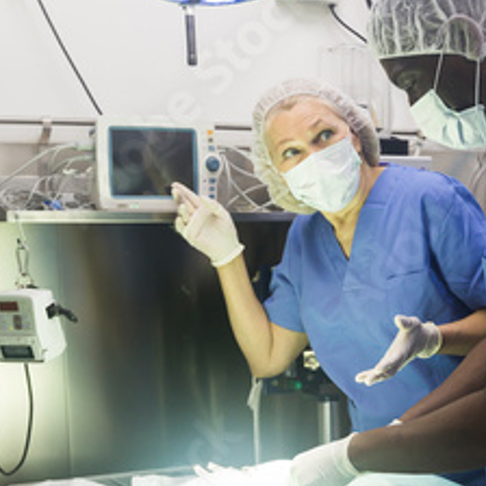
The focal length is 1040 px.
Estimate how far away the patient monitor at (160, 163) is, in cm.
252.0
